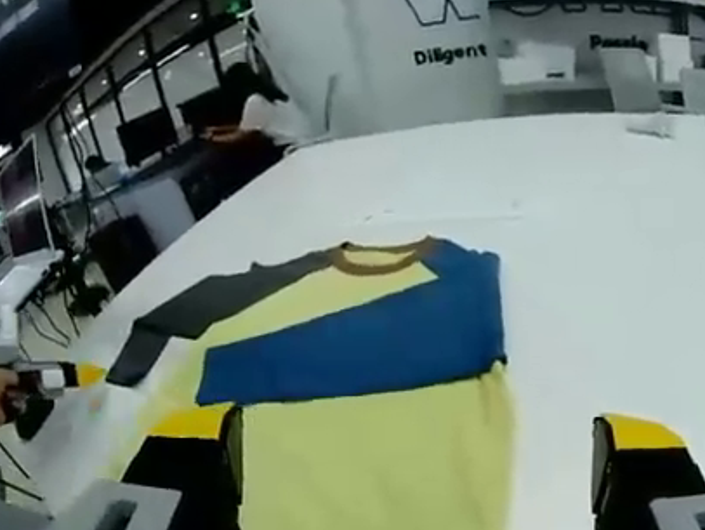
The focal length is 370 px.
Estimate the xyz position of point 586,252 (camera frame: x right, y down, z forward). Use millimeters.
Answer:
(261, -11, 353)

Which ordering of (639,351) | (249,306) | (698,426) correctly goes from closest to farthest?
(698,426)
(639,351)
(249,306)

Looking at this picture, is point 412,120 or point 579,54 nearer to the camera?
point 579,54

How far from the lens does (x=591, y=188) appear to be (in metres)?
0.470

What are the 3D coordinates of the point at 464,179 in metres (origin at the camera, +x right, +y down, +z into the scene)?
(0.195, -0.150, 0.613)

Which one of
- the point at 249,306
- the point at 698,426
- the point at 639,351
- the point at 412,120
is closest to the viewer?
the point at 698,426

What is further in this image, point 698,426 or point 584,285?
point 584,285

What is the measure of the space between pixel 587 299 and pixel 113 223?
2.827 meters

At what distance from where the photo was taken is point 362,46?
2.399m

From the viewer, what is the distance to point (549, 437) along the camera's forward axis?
20.6 centimetres

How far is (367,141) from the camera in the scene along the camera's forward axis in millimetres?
1046

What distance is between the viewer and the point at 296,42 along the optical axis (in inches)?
88.89

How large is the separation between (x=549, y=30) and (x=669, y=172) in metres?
2.204

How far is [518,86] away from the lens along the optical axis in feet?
5.557

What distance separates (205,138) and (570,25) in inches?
102.85

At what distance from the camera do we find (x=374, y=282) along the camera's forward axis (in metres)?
0.421

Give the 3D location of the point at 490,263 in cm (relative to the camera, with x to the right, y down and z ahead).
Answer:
(14.6, -0.1, 37.2)

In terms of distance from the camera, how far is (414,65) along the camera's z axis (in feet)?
7.786

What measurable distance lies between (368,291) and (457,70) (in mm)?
2465

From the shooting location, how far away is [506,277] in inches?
14.36

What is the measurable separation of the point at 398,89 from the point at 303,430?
2684 millimetres

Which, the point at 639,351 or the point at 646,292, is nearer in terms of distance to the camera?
the point at 639,351

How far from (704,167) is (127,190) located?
9.415 feet
